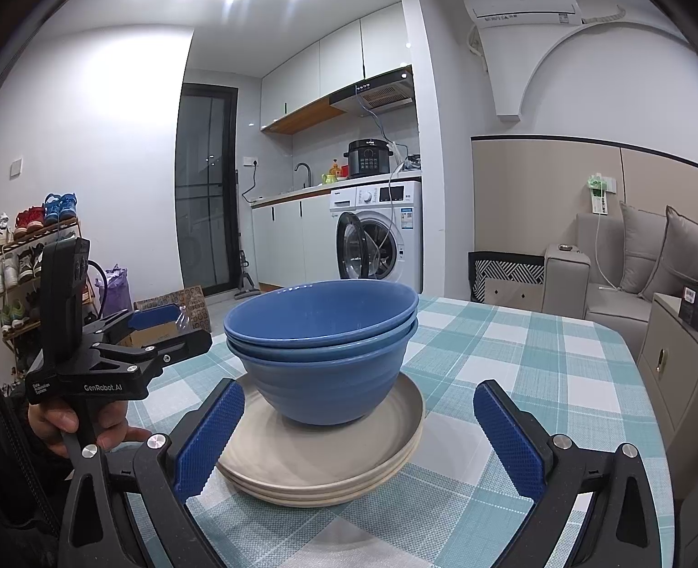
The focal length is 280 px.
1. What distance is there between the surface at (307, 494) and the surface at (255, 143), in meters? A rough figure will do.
3.00 meters
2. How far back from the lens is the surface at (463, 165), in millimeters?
1491 millimeters
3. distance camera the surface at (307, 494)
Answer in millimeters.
131 millimeters
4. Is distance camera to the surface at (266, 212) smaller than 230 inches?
yes
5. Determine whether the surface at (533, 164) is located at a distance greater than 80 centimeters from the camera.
yes
